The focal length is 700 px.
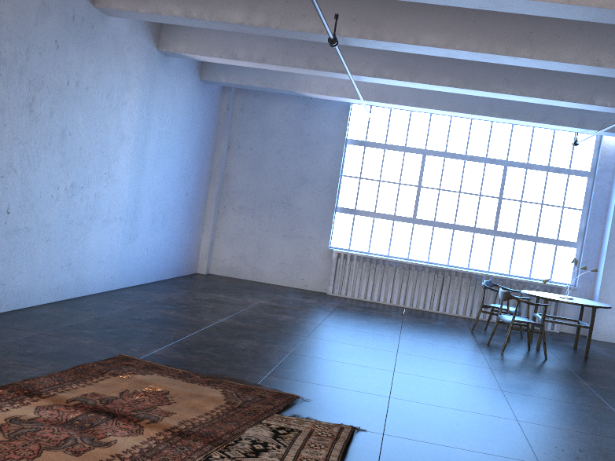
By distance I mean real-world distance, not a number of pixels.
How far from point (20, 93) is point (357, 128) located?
744 cm

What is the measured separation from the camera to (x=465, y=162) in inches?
515

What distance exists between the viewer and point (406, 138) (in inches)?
522

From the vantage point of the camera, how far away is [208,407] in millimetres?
4876

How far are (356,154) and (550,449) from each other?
29.1ft

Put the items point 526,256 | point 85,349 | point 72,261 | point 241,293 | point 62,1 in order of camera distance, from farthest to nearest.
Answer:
point 526,256, point 241,293, point 72,261, point 62,1, point 85,349

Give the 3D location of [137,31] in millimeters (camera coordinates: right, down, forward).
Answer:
(-2262, -2650, 9415)

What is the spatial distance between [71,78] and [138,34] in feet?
5.97

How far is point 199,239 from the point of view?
527 inches

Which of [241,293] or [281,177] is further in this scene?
[281,177]

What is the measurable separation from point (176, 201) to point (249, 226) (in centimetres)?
213

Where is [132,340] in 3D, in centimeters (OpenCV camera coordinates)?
(-171, 108, 681)

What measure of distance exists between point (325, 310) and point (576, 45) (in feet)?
17.8

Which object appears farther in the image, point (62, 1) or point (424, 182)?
point (424, 182)

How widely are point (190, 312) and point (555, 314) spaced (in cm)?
720

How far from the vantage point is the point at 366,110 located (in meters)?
11.7

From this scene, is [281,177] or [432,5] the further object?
[281,177]

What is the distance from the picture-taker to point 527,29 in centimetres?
744

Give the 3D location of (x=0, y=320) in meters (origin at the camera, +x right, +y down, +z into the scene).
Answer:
(-2.99, 0.88, 6.84)

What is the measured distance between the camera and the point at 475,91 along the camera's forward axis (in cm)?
954

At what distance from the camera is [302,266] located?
13.5 meters

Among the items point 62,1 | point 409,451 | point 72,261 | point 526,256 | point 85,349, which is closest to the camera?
point 409,451

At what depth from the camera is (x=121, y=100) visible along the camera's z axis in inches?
364
